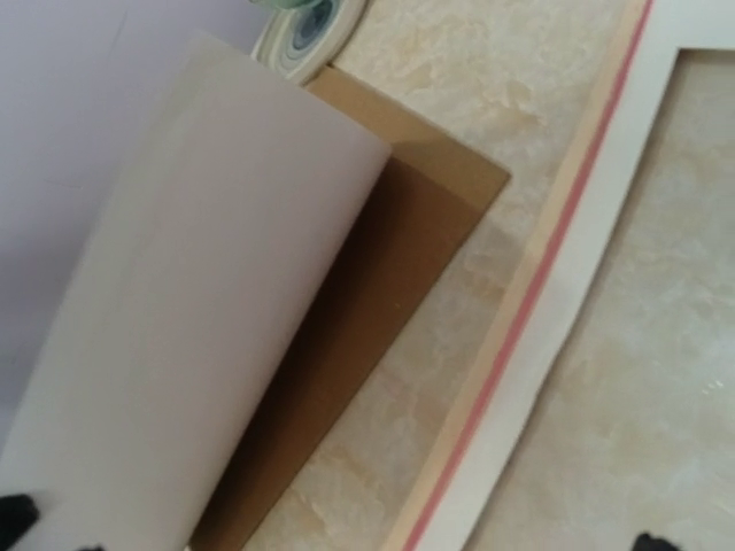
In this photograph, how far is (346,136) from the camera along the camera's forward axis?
0.34 meters

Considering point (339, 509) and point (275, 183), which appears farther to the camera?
point (339, 509)

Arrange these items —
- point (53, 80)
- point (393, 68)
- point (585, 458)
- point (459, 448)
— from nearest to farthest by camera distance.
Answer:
point (585, 458)
point (459, 448)
point (393, 68)
point (53, 80)

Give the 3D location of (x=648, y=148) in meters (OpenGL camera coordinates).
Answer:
(0.149, 0.066, -0.282)

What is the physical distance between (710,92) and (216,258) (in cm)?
27.1

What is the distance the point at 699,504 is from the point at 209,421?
27.1 centimetres

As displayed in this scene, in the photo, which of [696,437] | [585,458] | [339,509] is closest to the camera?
[696,437]

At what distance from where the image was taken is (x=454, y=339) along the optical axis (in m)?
0.34

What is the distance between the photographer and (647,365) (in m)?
0.25

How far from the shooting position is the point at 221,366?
33.8cm

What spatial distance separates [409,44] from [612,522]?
40.1cm

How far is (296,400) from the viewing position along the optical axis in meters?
0.43

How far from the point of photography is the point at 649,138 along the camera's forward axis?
0.930 feet

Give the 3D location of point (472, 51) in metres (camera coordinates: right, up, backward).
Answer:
(0.082, 0.167, -0.416)

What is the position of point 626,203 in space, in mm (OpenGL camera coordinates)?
(135, 37, -283)

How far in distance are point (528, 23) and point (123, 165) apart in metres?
0.53

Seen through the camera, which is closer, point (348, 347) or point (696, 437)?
point (696, 437)

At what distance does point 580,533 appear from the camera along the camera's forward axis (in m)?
0.24

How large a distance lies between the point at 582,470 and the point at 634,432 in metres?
0.03

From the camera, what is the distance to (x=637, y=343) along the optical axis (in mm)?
256

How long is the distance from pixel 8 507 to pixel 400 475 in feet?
0.70

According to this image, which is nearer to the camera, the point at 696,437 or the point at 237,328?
the point at 696,437

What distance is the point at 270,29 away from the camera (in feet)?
2.26
